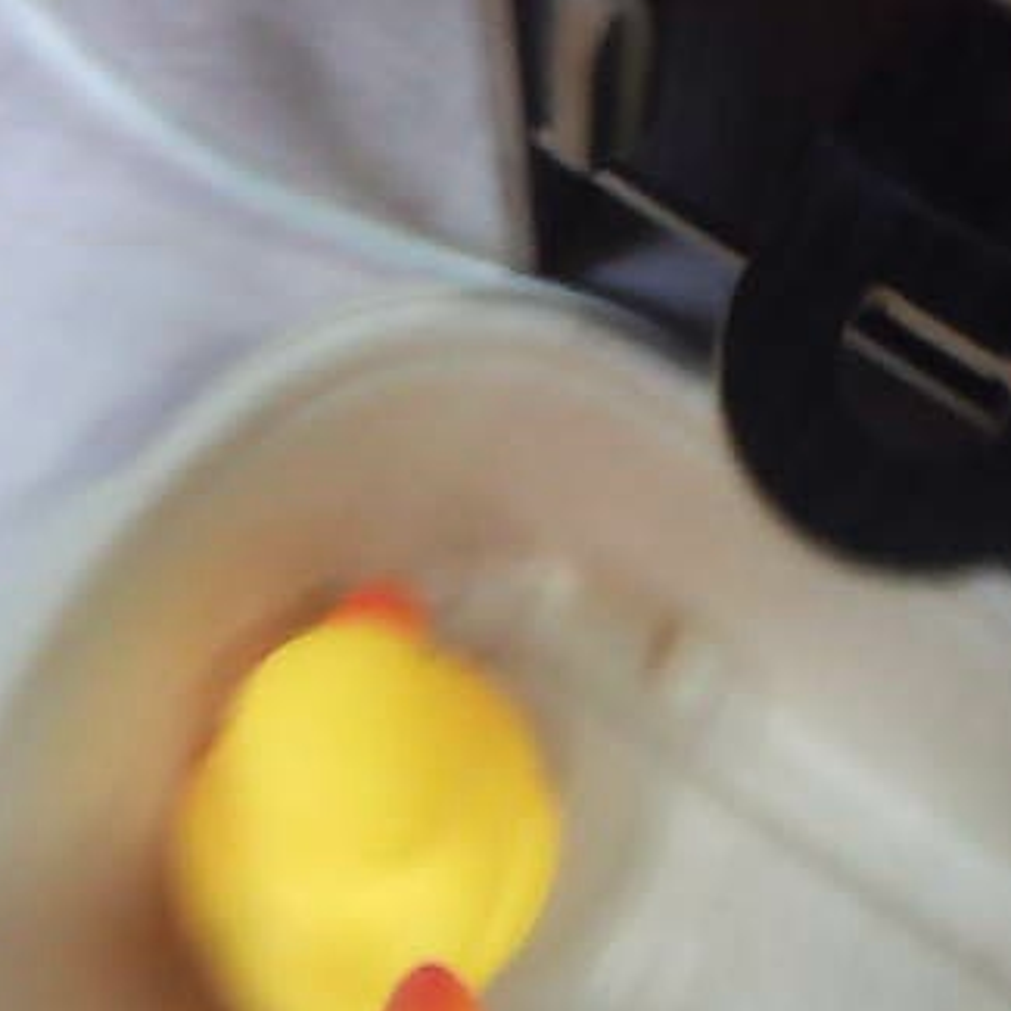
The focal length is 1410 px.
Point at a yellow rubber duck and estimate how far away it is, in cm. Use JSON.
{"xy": [368, 816], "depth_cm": 15.6}
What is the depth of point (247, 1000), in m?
0.17
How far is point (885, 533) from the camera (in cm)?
12.2
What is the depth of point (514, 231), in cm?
19.5
